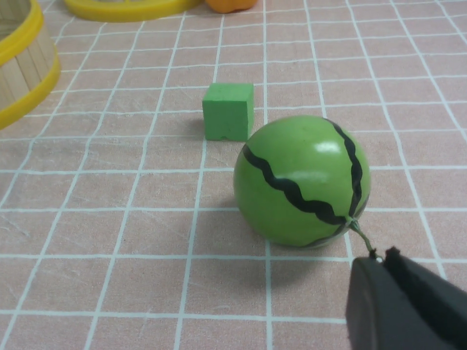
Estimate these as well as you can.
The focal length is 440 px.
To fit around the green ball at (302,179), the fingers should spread 75 mm.
